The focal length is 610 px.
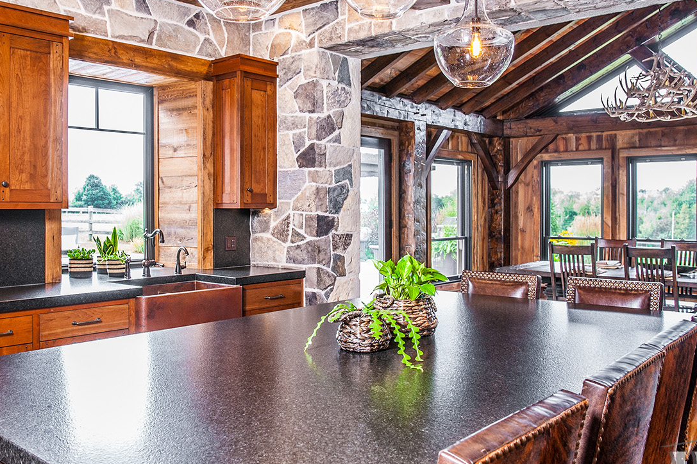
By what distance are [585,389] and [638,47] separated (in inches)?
305

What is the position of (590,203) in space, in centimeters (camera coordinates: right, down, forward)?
(352, -42, 906)

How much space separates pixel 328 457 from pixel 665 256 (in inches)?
189

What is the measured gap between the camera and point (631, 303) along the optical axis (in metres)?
2.67

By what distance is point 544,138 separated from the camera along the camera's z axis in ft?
29.2

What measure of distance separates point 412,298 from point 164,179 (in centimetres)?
308

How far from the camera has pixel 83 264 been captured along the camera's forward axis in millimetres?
3839

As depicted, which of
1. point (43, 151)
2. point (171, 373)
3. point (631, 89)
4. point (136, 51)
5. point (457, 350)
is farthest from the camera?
point (631, 89)

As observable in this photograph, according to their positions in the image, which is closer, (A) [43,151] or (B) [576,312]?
(B) [576,312]

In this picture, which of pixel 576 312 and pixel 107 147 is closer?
pixel 576 312

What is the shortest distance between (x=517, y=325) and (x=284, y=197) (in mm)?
2634

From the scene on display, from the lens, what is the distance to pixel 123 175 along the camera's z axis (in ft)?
14.2

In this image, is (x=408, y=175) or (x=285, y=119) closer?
(x=285, y=119)

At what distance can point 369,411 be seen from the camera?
1289mm

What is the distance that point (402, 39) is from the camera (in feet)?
13.4

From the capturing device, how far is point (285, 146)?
454 cm

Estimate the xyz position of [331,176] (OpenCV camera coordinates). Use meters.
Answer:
(-0.12, -0.40, 4.43)

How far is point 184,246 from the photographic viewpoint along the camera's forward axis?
4.42 metres

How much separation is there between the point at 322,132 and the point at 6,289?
2.29 m

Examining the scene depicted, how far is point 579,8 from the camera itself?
11.3 ft

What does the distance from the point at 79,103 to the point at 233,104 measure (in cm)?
106

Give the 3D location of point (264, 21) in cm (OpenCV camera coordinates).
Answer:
(-65, -163, 463)

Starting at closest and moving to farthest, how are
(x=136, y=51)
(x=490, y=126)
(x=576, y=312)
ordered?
(x=576, y=312), (x=136, y=51), (x=490, y=126)
